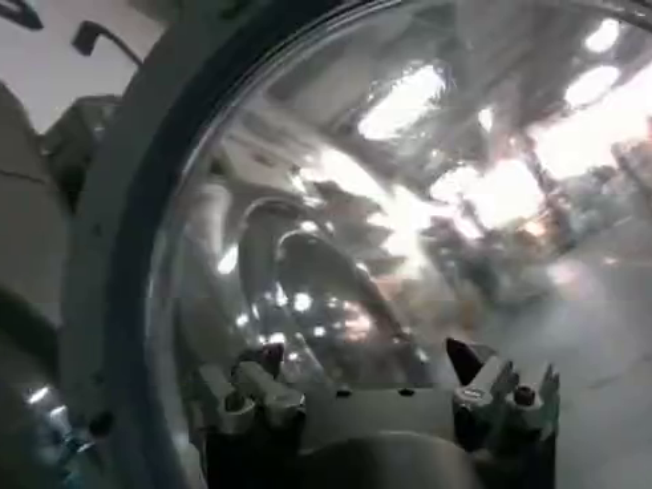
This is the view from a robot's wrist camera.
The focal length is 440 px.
Which one is closer to the lens, the point at column 28, row 158 or the point at column 11, row 411, in this image?

the point at column 11, row 411

Please report the distance between the lens and the point at column 32, row 282.

0.349m

Which is the more distant of the point at column 82, row 130 and the point at column 36, row 197?

the point at column 82, row 130

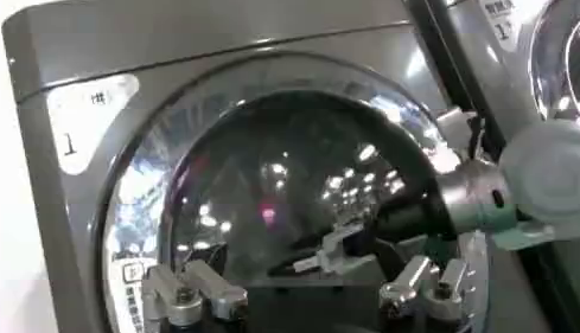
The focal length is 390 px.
Which one is closer to the lens, the point at column 32, row 319 or the door at column 286, row 193, in this image?

the door at column 286, row 193

Please report the distance between the lens and the point at column 354, row 197.

0.610m

Which is the more distant of the point at column 185, row 187 and the point at column 556, row 192?

the point at column 185, row 187

